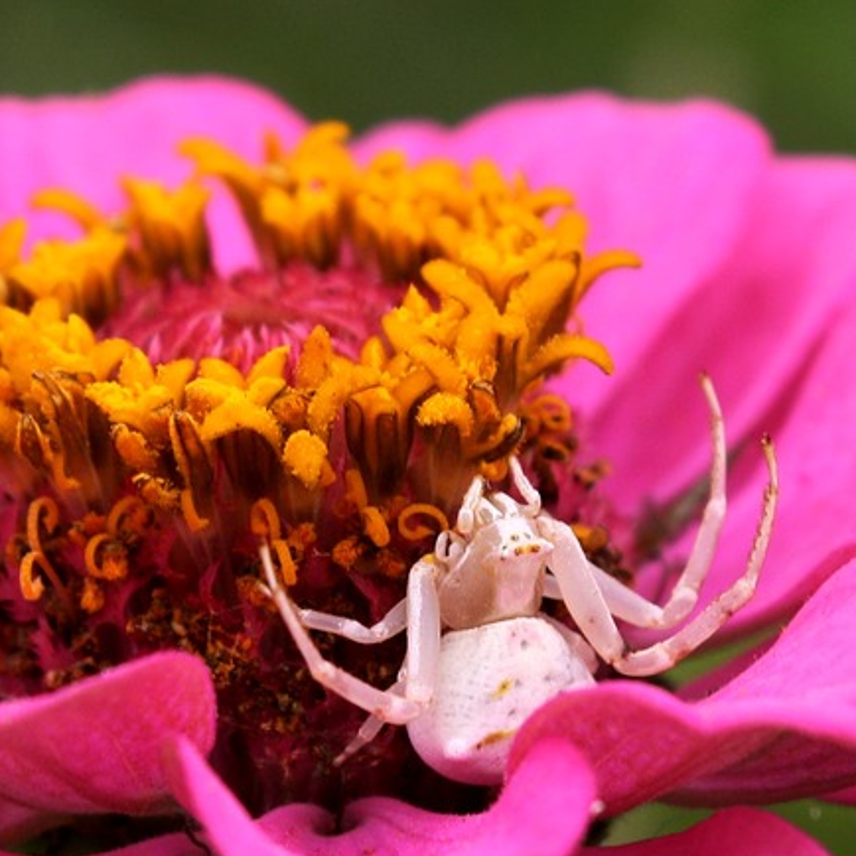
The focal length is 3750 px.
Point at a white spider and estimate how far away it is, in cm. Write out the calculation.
Position in the image: (507, 620)
Edges: (336, 691), (776, 519)
Size in pixels = sqrt((776 - 336)^2 + (691 - 519)^2) = 472 px
True size: about 1.4 cm
Distance = focal length * true size / size in pixels = 3750 * 1.4 / 472 = 11.1 cm
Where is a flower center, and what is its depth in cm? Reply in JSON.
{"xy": [249, 421], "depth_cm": 10.9}
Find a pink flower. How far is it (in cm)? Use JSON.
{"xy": [336, 458], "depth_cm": 11.3}
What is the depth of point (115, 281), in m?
0.121
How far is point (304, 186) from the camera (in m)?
0.124
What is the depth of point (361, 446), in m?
0.113
